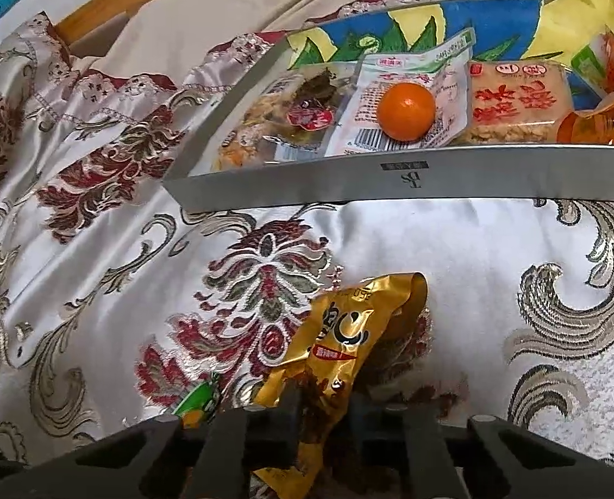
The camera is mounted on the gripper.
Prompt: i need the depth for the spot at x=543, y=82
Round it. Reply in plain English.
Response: 20 centimeters or so.

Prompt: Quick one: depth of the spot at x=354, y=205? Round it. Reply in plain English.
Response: The spot at x=354, y=205 sits about 22 centimeters away.

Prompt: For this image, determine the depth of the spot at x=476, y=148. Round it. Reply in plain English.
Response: It's roughly 17 centimeters from the lens.

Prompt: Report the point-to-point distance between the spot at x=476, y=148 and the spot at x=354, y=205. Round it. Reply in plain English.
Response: ~8 centimeters

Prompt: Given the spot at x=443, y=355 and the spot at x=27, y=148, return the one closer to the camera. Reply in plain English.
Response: The nearer one is the spot at x=443, y=355.

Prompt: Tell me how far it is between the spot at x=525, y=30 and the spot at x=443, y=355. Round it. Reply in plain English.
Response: Best guess: 31 centimeters.

